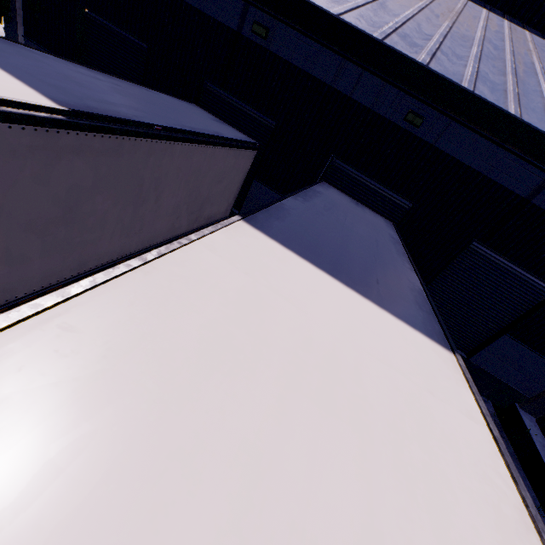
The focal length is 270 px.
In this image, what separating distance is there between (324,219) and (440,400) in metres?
3.39

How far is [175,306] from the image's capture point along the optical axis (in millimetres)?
1503

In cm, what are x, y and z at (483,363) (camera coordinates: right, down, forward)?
(757, 326, 979)

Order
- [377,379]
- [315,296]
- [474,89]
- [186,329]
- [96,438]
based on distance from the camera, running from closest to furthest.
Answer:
[96,438] < [186,329] < [377,379] < [315,296] < [474,89]

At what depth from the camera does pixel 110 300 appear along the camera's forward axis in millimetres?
1331

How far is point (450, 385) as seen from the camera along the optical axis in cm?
225

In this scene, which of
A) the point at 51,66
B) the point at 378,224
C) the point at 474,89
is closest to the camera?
the point at 474,89

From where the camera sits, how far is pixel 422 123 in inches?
293

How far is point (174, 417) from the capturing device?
3.42 ft

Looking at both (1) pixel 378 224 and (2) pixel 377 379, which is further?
(1) pixel 378 224

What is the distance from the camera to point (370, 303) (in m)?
2.79

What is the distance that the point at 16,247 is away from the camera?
3.48m

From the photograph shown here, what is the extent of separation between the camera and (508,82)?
300 centimetres

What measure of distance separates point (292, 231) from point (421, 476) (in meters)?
2.64

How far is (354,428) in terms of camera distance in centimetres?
141

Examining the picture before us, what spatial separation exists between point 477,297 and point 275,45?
10.1 meters

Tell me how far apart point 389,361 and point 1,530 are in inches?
83.2

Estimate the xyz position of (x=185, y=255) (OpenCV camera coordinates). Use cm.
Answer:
(-62, -12, 193)

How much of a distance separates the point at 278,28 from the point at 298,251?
8.07 metres

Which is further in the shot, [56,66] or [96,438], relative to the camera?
[56,66]

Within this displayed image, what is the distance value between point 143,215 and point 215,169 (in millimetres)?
2509

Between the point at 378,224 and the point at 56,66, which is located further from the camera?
the point at 378,224

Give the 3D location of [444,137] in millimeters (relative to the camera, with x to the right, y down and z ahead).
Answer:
(4699, -3678, 7426)
